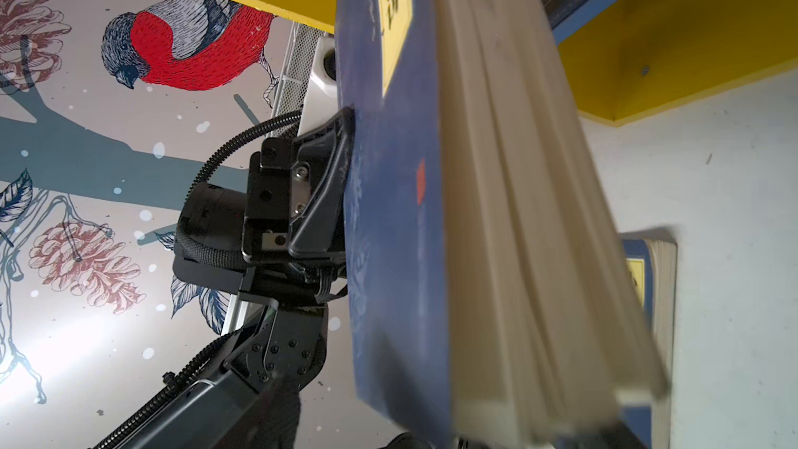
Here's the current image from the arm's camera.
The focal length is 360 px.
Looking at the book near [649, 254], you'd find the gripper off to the left in this shot.
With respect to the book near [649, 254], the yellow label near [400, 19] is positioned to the left in the frame.
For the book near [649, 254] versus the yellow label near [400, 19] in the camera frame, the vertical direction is down.
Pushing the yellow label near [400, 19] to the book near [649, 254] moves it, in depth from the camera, farther
